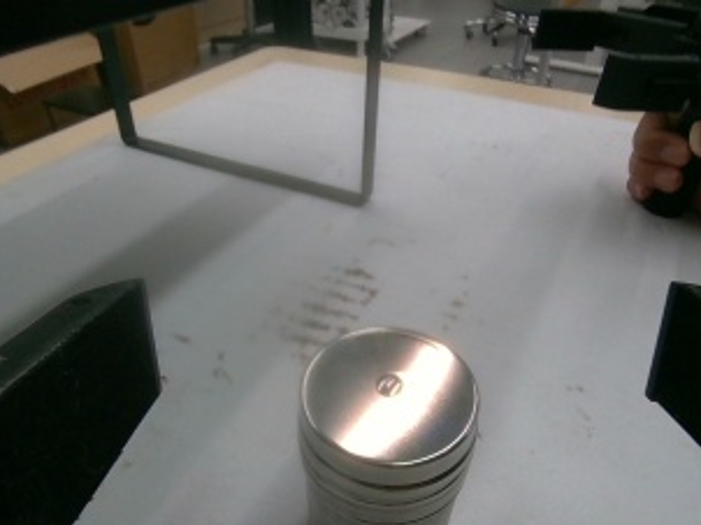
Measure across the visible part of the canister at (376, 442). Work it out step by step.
Real span ≈ 3.7 cm
Edge pixels: (300, 442), (474, 442)
Apparent span = 474 − 300 = 174 px
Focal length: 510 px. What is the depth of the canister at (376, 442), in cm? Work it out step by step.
Distance from the camera = focal length × real span ÷ apparent span = 510 × 3.7 ÷ 174 = 10.8 cm
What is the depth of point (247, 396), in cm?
20.7
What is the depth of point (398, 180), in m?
0.35
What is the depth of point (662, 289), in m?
0.26
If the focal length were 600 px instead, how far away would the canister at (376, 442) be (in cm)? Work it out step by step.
Distance from the camera = focal length × real span ÷ apparent span = 600 × 3.7 ÷ 174 = 12.8 cm
